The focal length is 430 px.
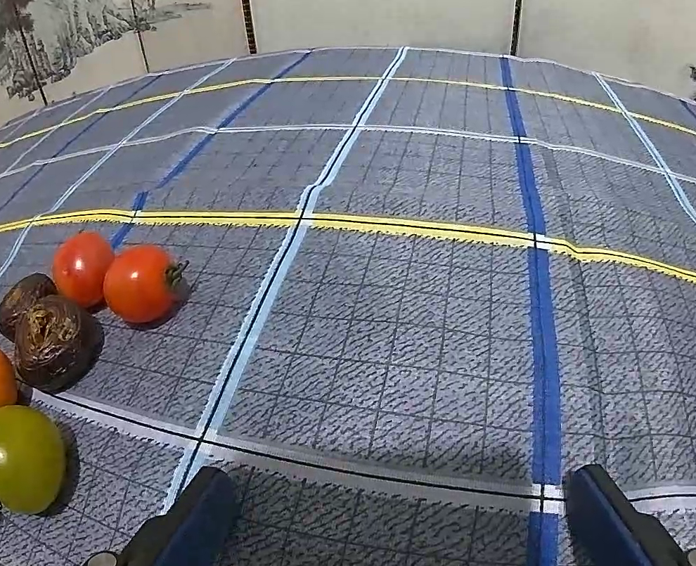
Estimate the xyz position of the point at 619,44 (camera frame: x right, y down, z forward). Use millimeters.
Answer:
(430, -428, 543)

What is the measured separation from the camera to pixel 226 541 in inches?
3.93

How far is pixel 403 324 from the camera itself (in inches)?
5.81

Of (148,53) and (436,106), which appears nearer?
(436,106)

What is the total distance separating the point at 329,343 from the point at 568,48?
0.735 meters

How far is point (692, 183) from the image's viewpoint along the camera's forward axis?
21.2 centimetres

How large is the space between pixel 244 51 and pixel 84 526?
2.927 feet

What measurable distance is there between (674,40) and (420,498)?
0.786m

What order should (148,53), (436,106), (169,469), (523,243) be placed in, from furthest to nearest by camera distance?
(148,53), (436,106), (523,243), (169,469)

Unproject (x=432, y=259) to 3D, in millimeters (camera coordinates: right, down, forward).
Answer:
(33, -10, 170)

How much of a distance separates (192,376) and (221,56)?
906mm

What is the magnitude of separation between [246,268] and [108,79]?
129.5 centimetres

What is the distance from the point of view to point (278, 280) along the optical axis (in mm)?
171

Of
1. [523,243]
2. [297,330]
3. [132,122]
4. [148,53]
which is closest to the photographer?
[297,330]

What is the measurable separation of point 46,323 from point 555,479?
18.5 cm

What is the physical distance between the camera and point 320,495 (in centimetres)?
10.8

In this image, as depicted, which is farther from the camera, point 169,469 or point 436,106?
point 436,106

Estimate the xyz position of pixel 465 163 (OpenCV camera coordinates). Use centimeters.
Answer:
(6.2, -6.7, 22.5)

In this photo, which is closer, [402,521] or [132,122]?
[402,521]

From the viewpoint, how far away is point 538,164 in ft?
0.729

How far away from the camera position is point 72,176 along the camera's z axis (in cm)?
29.4

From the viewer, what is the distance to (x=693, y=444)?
99 millimetres

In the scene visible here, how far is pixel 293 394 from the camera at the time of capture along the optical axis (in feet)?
0.434
